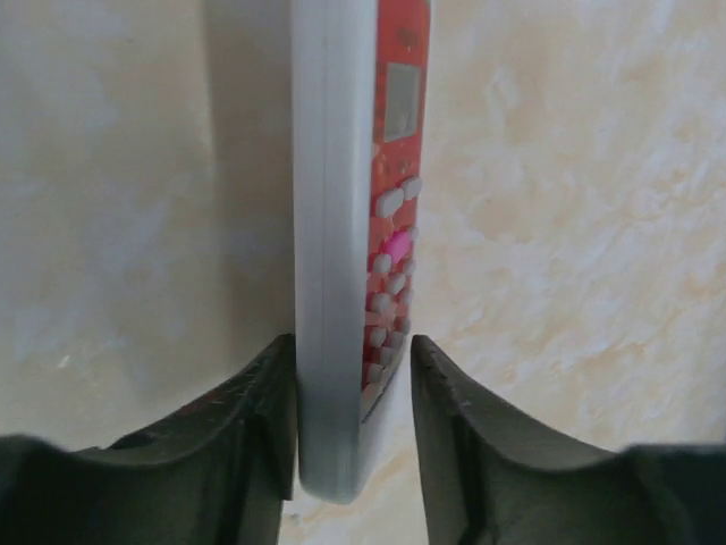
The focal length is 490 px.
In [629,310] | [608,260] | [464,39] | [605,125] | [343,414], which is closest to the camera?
[343,414]

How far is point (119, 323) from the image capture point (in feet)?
0.42

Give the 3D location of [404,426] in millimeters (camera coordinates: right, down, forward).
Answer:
(16, 60, 191)

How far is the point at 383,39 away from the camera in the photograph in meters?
0.09

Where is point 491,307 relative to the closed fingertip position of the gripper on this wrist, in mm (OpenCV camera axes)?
(53, -8, 42)

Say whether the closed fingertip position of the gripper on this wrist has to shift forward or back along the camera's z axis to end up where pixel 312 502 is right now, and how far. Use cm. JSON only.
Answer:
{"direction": "forward", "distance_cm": 3.4}

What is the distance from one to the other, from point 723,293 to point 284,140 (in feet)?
0.90

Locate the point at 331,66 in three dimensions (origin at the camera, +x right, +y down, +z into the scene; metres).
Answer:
(-0.006, -0.037, 0.089)

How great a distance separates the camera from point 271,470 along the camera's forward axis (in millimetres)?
96

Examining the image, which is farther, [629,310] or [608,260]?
[629,310]

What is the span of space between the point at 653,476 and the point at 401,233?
0.10 meters

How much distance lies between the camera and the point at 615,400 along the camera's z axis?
0.26 metres

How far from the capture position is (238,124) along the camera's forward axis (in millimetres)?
126

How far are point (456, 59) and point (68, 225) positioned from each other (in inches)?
4.57

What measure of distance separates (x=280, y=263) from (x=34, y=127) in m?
0.07

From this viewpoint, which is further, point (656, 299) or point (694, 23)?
point (656, 299)

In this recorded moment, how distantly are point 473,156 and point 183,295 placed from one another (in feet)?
0.33

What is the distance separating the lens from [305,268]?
4.04 inches

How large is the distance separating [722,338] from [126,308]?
32.8 cm

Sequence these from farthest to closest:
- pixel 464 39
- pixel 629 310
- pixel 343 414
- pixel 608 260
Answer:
pixel 629 310 → pixel 608 260 → pixel 464 39 → pixel 343 414

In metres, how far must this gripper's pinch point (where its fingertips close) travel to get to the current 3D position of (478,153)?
0.07

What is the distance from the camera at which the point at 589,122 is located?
182 mm

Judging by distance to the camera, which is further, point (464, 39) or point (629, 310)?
point (629, 310)

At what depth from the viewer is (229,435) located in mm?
75

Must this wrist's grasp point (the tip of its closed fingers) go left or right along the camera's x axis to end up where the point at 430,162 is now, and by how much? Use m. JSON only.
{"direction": "right", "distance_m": 0.024}

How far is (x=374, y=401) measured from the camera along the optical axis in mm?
125

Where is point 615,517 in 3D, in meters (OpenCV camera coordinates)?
(0.018, 0.017, 0.034)
